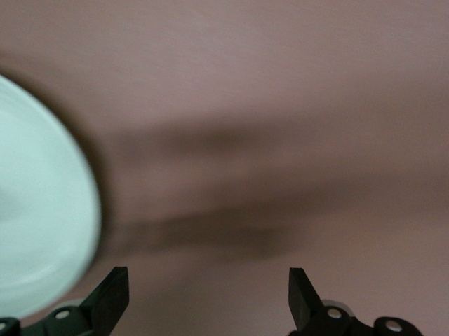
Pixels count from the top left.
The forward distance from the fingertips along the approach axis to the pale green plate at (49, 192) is 4.4 cm.
